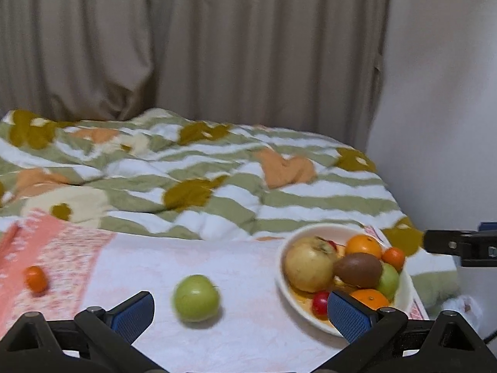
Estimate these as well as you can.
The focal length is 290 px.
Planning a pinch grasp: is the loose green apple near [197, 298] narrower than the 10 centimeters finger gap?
yes

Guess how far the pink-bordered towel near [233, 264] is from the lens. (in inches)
About 16 inches.

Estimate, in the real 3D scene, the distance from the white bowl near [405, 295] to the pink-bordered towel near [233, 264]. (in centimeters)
It's about 25 centimeters.

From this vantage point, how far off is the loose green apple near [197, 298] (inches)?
12 inches.

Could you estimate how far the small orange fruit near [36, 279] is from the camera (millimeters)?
Approximately 310 millimeters.

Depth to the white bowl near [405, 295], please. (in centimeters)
That's 34 centimeters.

